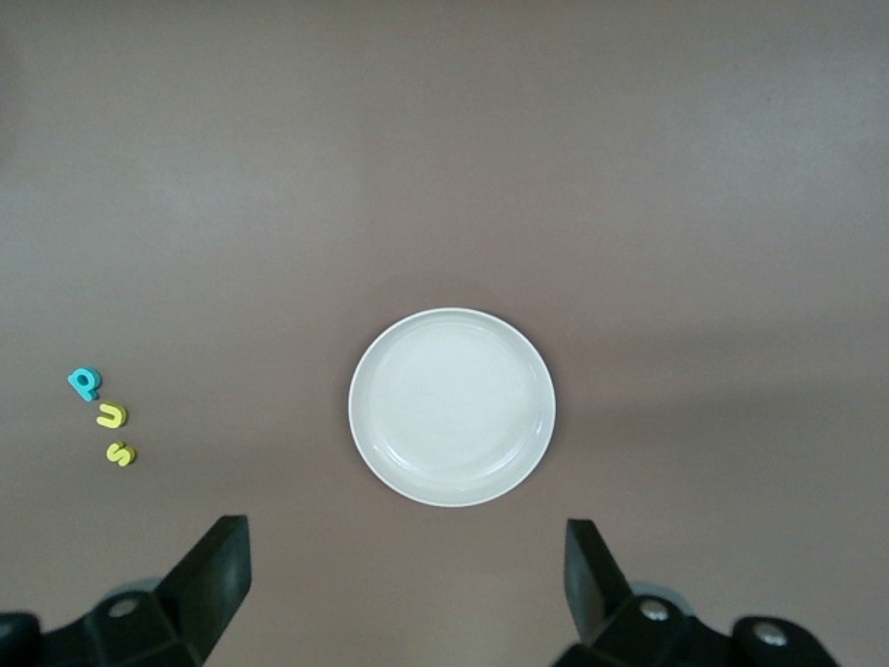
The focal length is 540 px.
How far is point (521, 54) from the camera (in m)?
0.48
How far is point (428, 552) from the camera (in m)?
0.56
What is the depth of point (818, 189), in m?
0.49
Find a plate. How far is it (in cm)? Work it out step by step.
Position in the image: (452, 396)
Edges: (349, 407), (554, 407)
Span in the image = 554 − 349 = 205 px
Real span ≈ 19.7 cm
Distance from the camera = focal length × real span ÷ span in the image = 540 × 19.7 ÷ 205 = 51.9 cm
